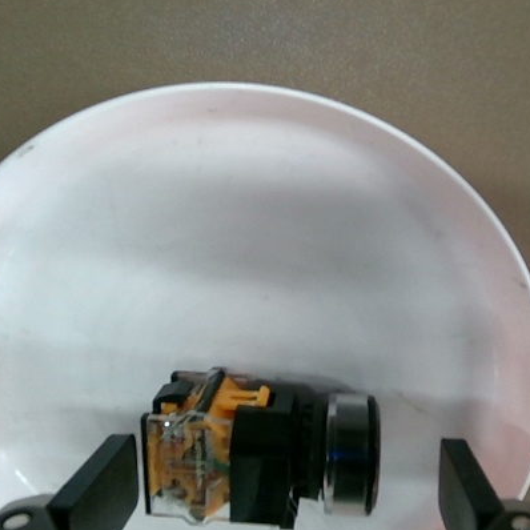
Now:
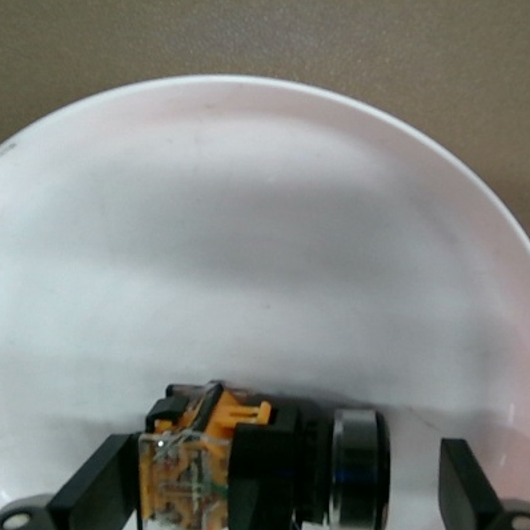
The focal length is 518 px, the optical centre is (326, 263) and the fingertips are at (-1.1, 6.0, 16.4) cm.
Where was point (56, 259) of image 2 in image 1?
[69, 253]
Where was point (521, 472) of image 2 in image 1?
[503, 452]
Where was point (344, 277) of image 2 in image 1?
[337, 271]
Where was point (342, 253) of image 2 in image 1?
[336, 248]
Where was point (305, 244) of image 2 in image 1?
[301, 239]
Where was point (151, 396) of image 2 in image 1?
[157, 381]
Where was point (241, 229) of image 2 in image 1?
[241, 226]
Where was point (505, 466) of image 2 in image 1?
[488, 447]
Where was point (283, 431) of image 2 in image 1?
[280, 413]
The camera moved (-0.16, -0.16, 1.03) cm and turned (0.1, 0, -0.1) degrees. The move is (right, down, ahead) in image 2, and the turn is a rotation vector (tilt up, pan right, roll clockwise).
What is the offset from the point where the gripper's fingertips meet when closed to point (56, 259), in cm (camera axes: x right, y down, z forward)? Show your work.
In image 1: (69, 253)
Lens distortion: small
Without the rotation = (69, 253) rotated by (-0.1, 0, 0.1) degrees = (69, 253)
Parallax in x = 69 − 56 = 13 px
Pixels from centre = 69 − 326 = -257 px
Depth = (focal length × move right − pixels from centre × move ahead) ÷ parallax = (518 × (-0.16) − (-257) × 1.03) ÷ 13 = (-82.88 − (-264.71)) ÷ 13 = 181.83 ÷ 13 = 14.0 cm
Right of the camera = (x − centre x) × depth ÷ focal length = (56 − 326) × 14.0 ÷ 518 = -7.3 cm
Down from the camera = (y − centre y) × depth ÷ focal length = (259 − 263) × 14.0 ÷ 518 = -0.1 cm
From the fingertips = (right, down, depth) − fingertips = (-7.3, -0.1, 14.0) − (-1.1, 6.0, 16.4) = (-6.2, -6.1, -2.4) cm
Between the fingers? no
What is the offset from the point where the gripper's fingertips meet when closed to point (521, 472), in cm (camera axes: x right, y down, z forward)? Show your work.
In image 1: (503, 452)
Lens distortion: small
Without the rotation = (503, 452) rotated by (-0.1, 0, 0.1) degrees = (503, 453)
Parallax in y = 453 − 472 = -19 px
Pixels from centre = 453 − 263 = 190 px
Depth = (focal length × move down − pixels from centre × move ahead) ÷ parallax = (518 × (-0.16) − 190 × 1.03) ÷ (-19) = (-82.88 − 195.7) ÷ (-19) = -278.58 ÷ (-19) = 14.7 cm
Right of the camera = (x − centre x) × depth ÷ focal length = (521 − 326) × 14.7 ÷ 518 = 5.5 cm
Down from the camera = (y − centre y) × depth ÷ focal length = (472 − 263) × 14.7 ÷ 518 = 5.9 cm
From the fingertips = (right, down, depth) − fingertips = (5.5, 5.9, 14.7) − (-1.1, 6.0, 16.4) = (6.6, -0.1, -1.7) cm
Between the fingers? no
